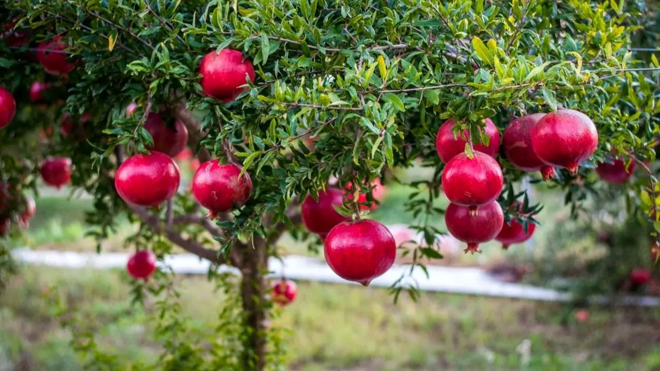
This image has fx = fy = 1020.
[INFO] Distance (pixel (x=92, y=36), the ripe pomegranate near (x=360, y=250)): 0.5m
[INFO] d(pixel (x=101, y=65), pixel (x=51, y=2)): 0.1m
[INFO] viewer distance to the ripe pomegranate near (x=360, y=250): 1.3m
